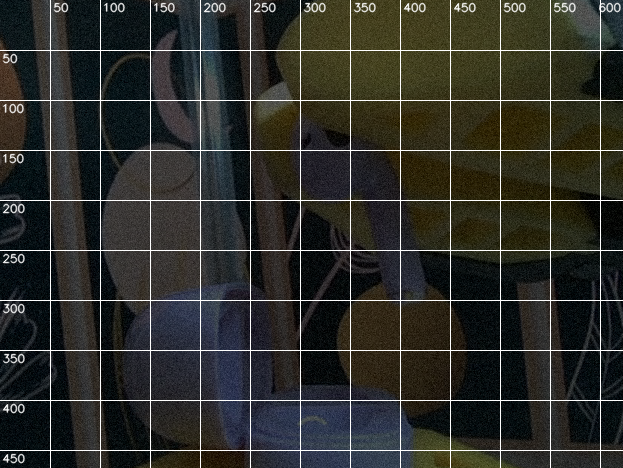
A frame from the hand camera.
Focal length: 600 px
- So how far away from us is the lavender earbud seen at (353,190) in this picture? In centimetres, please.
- 8.6 cm
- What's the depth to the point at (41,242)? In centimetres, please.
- 63.4 cm
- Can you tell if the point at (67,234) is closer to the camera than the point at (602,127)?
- No
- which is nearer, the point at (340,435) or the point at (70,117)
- The point at (340,435)
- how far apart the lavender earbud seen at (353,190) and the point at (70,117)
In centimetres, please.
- 67.4 cm
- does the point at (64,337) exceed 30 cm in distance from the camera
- Yes
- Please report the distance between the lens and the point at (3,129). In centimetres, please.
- 61.0 cm
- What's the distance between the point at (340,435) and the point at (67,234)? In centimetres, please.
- 66.0 cm
